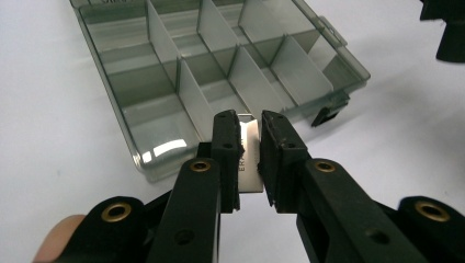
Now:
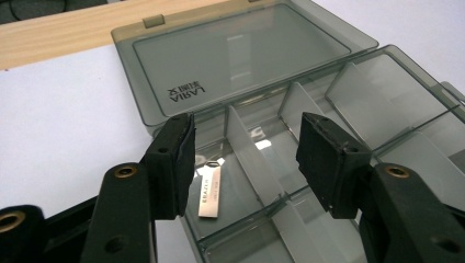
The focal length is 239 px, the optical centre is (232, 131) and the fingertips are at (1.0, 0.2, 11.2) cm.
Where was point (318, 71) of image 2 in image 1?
out of view
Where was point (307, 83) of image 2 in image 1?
[220, 6]
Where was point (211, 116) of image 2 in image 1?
[133, 15]
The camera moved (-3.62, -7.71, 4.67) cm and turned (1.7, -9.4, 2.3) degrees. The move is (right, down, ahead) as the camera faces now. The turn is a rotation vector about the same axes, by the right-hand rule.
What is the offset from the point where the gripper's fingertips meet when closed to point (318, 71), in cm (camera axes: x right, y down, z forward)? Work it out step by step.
Same point in image 1: out of view, so can't triangulate
Depth by eye ≈ 16.7 cm
Right of the camera = (x - centre x) × depth / focal length = (318 - 232) × 16.7 / 239 = 6.0 cm
Down from the camera = (y - centre y) × depth / focal length = (71 - 131) × 16.7 / 239 = -4.2 cm
From the fingertips = (right, down, depth) - fingertips = (6.0, -4.2, 16.7) - (1.0, 0.2, 11.2) = (5.0, -4.4, 5.5) cm
Would the fingertips close on that exact spot? no
